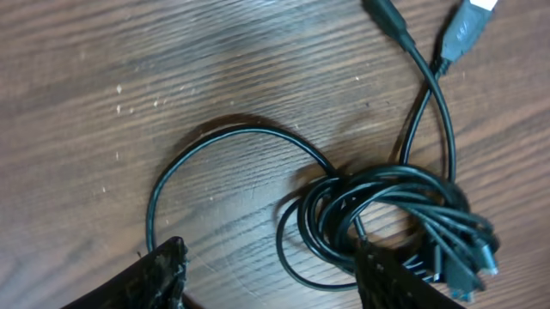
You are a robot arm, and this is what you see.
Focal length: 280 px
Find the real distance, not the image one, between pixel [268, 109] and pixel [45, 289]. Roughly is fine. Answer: 194 millimetres.
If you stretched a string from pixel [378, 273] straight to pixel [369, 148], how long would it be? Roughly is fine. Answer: 104 millimetres.
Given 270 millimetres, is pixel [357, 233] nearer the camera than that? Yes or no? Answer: Yes.
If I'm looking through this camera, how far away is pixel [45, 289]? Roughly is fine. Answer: 188 millimetres.
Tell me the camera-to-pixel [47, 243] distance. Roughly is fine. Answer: 176 millimetres.
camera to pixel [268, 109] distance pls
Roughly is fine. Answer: 158 millimetres.
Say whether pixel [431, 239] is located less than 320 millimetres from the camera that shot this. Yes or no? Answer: Yes.
